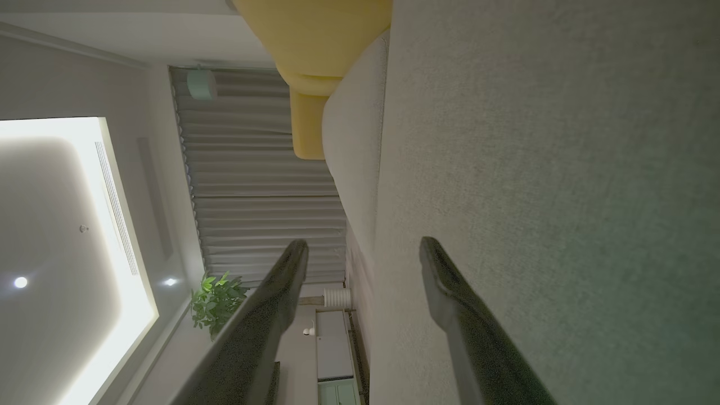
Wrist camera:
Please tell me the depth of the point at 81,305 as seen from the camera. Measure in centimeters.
236.2 cm

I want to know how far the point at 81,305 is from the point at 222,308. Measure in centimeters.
126.1 cm

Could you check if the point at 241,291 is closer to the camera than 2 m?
nope

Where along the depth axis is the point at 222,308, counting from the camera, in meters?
3.244 m

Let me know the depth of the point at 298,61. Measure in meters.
1.072 m

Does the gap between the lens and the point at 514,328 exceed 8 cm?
yep

